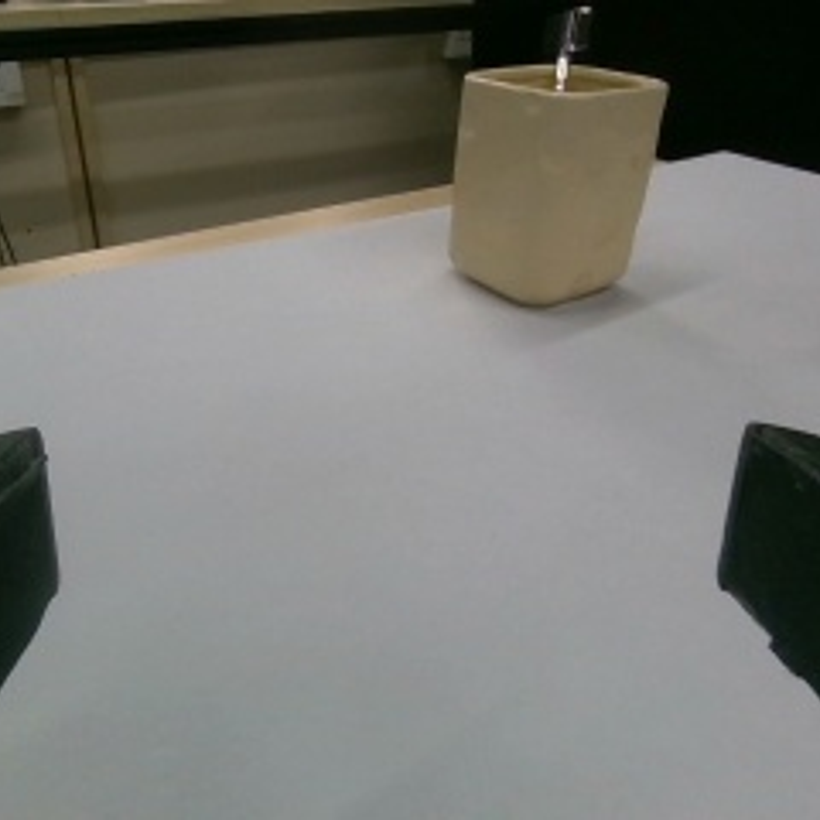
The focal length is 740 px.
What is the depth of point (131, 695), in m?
0.20
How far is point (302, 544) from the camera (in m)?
0.25
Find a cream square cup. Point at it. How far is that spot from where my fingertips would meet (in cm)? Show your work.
Where the fingertips would meet: pixel (378, 460), depth ≈ 11.4 cm
Cream square cup: pixel (551, 148), depth ≈ 34.7 cm
Ahead = object depth - fingertip depth = 34.7 - 11.4 = 23.3 cm
Right of the fingertips ≈ 10.1 cm
Down from the fingertips ≈ -13.1 cm
Straight-line distance = √(ahead² + right² + down²) = √(23.3² + 10.1² + (-13.1)²) = 28.6 cm
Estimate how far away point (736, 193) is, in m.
0.57
